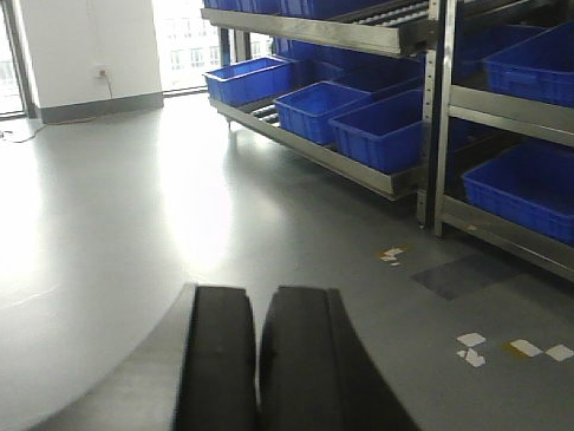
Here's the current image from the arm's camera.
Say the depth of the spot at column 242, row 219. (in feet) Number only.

7.9

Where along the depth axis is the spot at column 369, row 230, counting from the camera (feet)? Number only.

7.5

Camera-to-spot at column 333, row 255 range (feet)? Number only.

6.9

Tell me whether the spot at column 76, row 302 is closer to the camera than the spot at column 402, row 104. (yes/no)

Yes

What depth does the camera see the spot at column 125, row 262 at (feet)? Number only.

6.8

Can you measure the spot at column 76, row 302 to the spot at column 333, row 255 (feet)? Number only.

2.9

